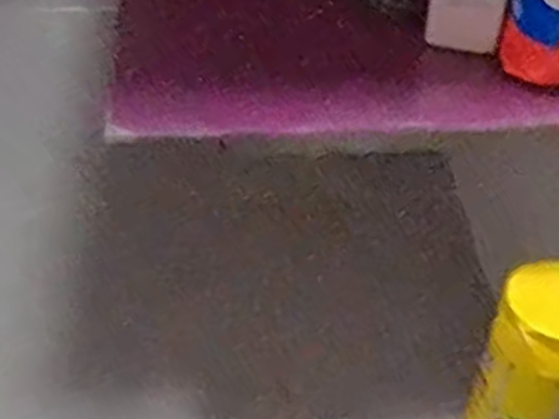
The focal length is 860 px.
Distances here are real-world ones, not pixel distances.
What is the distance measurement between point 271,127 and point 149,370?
0.289 metres

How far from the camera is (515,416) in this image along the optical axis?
1.989 ft

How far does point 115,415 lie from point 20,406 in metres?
0.092

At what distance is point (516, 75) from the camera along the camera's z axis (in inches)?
18.70

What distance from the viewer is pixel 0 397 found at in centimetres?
80.0

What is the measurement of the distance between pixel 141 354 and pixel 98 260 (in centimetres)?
9.7

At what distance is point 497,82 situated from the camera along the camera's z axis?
489mm

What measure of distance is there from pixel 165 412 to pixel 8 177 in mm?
288

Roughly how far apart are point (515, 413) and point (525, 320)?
8.6cm

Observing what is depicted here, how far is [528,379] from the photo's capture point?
58.0 centimetres

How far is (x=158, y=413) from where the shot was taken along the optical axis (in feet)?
2.564

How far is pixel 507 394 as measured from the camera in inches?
23.43

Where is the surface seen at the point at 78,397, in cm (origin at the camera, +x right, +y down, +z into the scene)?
(-18.4, 17.1, 79.3)

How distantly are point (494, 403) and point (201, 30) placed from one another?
0.326 metres

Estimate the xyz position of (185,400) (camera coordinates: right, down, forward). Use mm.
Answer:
(-87, 175, 802)

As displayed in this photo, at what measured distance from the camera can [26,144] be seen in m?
0.866

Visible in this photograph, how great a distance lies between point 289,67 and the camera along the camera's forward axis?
56.5 cm

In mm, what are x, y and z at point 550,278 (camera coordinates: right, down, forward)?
(175, 44, 560)
